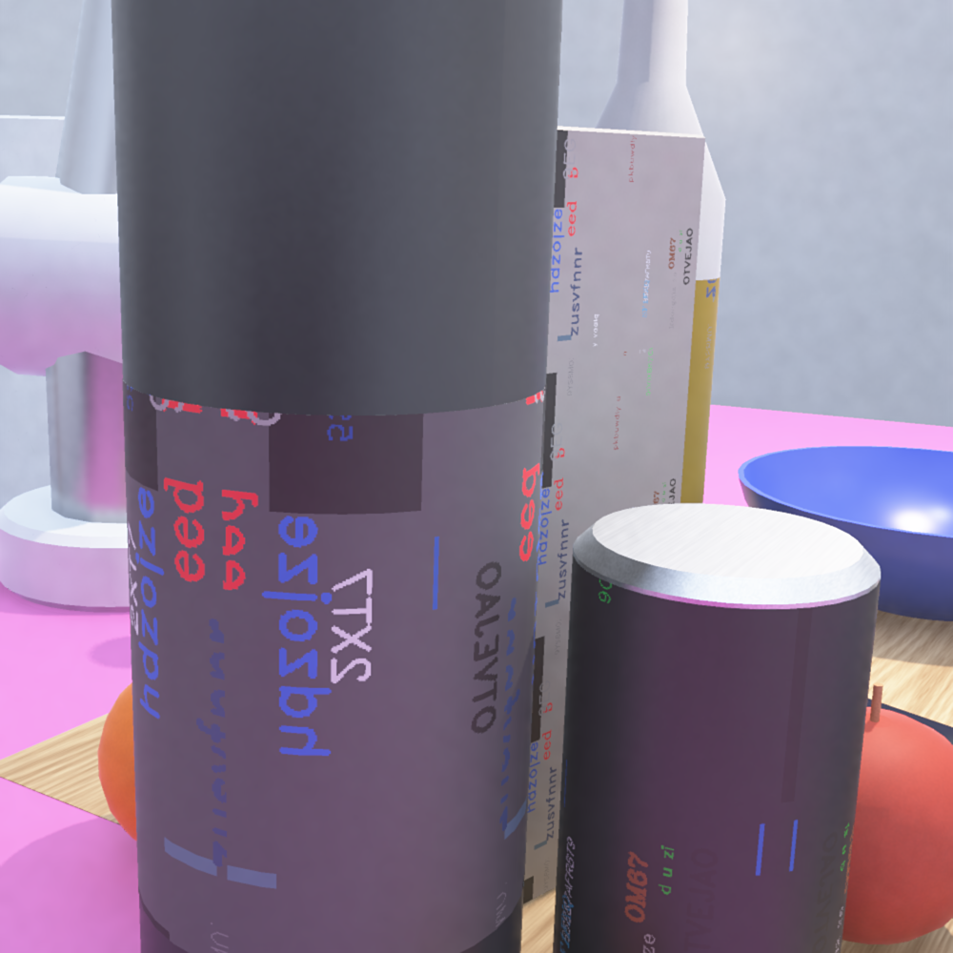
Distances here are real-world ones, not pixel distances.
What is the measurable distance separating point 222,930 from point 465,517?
0.321 ft

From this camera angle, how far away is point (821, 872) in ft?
0.915

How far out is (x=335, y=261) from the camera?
0.231m

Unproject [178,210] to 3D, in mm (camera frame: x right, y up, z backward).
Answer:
(-53, 48, -237)

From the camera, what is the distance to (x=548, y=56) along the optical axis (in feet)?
0.819

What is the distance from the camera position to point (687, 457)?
0.625m

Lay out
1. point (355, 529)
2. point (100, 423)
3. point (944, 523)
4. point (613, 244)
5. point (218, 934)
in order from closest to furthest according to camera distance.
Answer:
point (355, 529) → point (218, 934) → point (613, 244) → point (100, 423) → point (944, 523)

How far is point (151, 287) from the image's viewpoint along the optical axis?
9.67 inches

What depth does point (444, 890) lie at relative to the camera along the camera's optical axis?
269mm

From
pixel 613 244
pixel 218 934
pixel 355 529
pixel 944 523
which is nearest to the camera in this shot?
pixel 355 529

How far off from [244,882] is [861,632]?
13.4cm

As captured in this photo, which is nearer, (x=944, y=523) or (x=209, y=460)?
(x=209, y=460)

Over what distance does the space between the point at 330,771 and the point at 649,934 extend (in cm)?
8.0

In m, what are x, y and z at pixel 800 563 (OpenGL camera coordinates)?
(0.066, -0.018, -0.271)

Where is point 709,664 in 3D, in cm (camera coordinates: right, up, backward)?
(4.6, -3.7, -26.2)

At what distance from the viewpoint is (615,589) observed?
0.270 meters

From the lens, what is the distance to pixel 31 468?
213.9 centimetres

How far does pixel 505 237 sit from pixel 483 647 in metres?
0.080

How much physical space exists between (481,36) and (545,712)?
18.9cm

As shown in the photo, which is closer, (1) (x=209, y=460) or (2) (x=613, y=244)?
(1) (x=209, y=460)

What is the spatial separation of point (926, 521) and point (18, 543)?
46.2 centimetres

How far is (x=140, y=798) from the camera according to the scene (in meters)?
0.280
